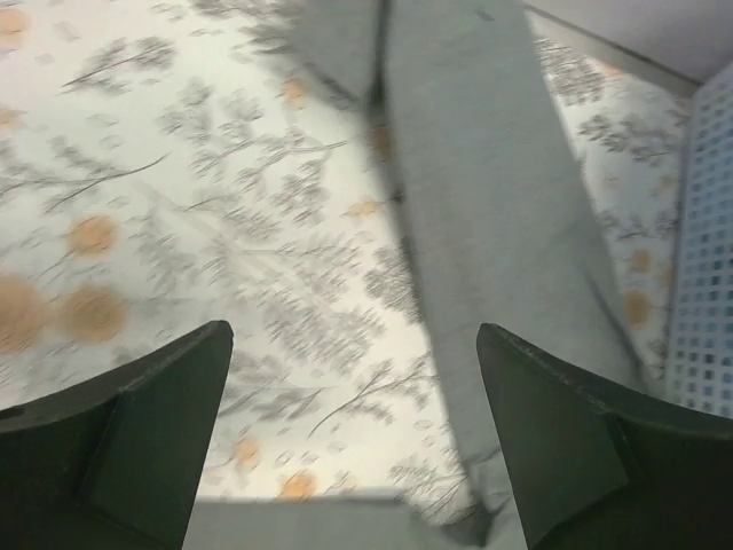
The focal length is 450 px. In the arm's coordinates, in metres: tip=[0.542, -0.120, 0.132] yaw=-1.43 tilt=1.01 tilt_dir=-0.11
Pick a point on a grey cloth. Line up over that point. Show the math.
Grey cloth: at (507, 245)
Spot straight below the gripper: (285, 327)
Offset right in the picture ≈ 0.147 m
Offset up in the picture ≈ 0.054 m
Picture right, in the arm's axes = (cos(yaw), sin(yaw)) = (cos(-1.43), sin(-1.43)) = (0.140, -0.990)
Picture up, in the arm's axes = (-sin(yaw), cos(yaw)) = (0.990, 0.140)
Move = offset right · picture right + offset up · picture up = 0.147 · (0.140, -0.990) + 0.054 · (0.990, 0.140) = (0.074, -0.138) m
Goal = tip + move = (0.542, -0.120) + (0.074, -0.138) = (0.616, -0.258) m
Length of the move = √(0.074² + (-0.138)²) = 0.157 m
Lined up to begin with (within 0.02 m)? 0.157 ≥ 0.02, so no
